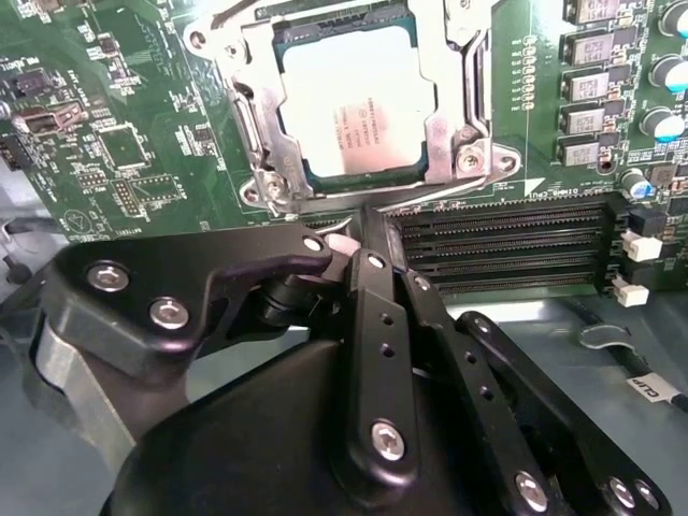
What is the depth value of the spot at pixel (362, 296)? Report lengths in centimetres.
9.8 cm
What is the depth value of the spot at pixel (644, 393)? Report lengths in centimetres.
13.6 cm
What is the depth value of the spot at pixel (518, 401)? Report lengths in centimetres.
9.9 cm
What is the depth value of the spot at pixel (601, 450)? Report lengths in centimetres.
8.5 cm
